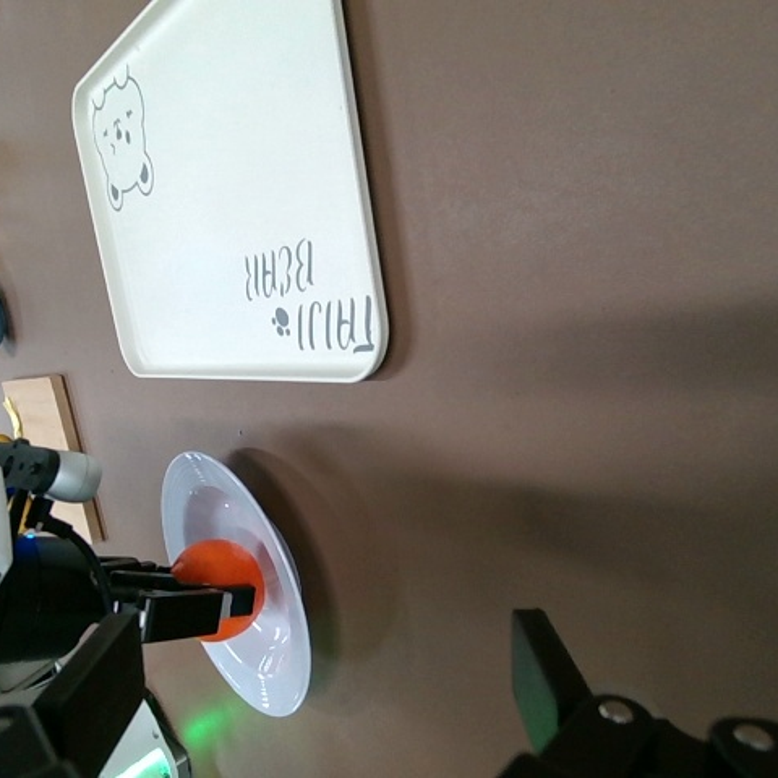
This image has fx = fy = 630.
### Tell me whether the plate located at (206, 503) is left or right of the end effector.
Left, I think.

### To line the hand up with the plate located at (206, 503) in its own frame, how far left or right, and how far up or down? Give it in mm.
Go 124 millimeters to the left and 76 millimeters down.

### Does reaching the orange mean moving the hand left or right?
Left.

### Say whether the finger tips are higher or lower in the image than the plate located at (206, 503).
The finger tips are lower in the image.

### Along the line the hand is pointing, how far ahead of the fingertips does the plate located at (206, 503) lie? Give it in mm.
About 359 millimeters, forward only.

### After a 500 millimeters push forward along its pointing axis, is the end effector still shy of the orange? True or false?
false

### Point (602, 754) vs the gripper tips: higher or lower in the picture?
Point (602, 754) is lower in the picture.

